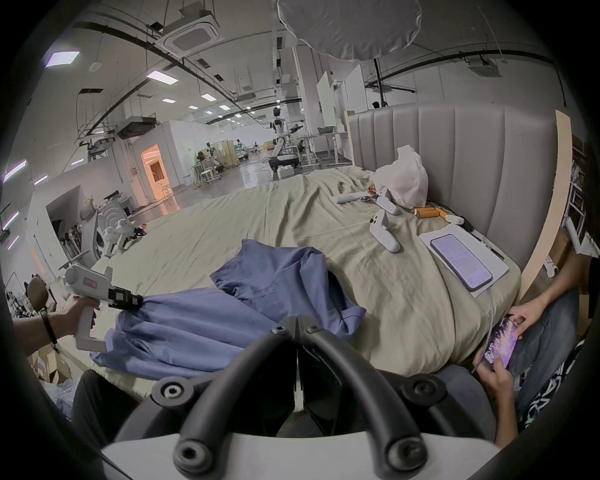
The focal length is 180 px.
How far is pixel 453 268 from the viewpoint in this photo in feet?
0.886

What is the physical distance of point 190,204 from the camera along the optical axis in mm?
3504

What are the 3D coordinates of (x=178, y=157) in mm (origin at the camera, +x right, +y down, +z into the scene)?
(-4567, -3104, 5205)

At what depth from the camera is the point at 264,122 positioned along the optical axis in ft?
19.620

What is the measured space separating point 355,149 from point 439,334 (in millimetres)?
1095

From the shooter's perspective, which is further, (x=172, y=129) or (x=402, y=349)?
(x=172, y=129)

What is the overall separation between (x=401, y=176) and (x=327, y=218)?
0.878 ft

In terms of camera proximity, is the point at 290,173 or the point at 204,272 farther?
the point at 290,173

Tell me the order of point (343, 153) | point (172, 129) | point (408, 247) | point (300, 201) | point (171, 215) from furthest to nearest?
point (172, 129)
point (343, 153)
point (171, 215)
point (300, 201)
point (408, 247)

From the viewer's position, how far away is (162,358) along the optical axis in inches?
7.22

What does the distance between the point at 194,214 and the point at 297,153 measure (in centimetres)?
370.0

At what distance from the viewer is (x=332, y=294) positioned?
0.934ft

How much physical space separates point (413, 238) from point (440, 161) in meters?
0.295

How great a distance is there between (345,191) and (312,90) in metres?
5.666

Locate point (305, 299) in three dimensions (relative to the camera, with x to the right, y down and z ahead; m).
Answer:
(0.008, 0.093, 0.269)

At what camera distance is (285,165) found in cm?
377.4

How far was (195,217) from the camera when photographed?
824 mm

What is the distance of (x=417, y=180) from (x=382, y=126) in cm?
39.7

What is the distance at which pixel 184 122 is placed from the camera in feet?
16.960

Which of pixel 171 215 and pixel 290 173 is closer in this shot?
pixel 171 215

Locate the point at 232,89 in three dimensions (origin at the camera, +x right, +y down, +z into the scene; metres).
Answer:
(-2.757, -6.155, 5.168)

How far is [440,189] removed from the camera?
452 millimetres

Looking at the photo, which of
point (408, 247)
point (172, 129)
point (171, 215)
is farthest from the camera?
point (172, 129)
